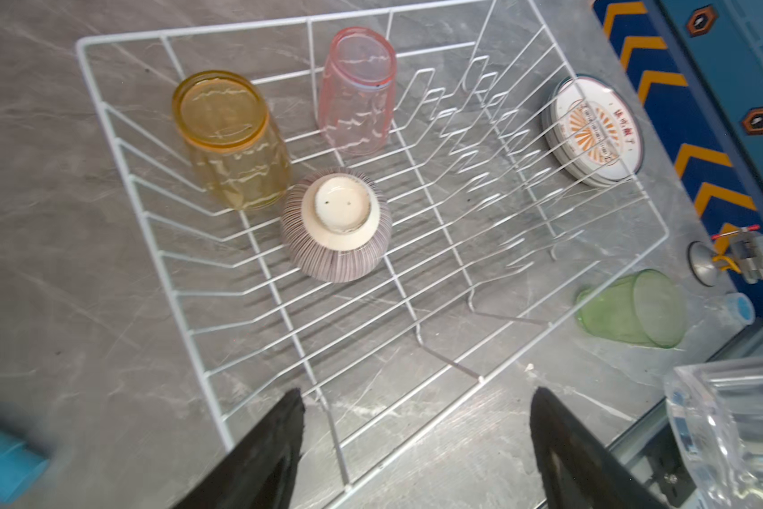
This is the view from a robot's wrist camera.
### Vertically in the image, from the pink tumbler seen at (x=356, y=97) to the green tumbler seen at (x=637, y=314): up or down?
Down

### Which side of the pink tumbler seen at (x=356, y=97) are the gripper jaws on in the image, right or left?
Right

### Can you tell me whether the bowl seen at (x=335, y=220) is more than 90 mm from the gripper's fingertips in a straight line?
Yes

### Someone wants to drag the bowl seen at (x=335, y=220) to the green tumbler seen at (x=637, y=314). Do they drag it right or left in the picture?
Right

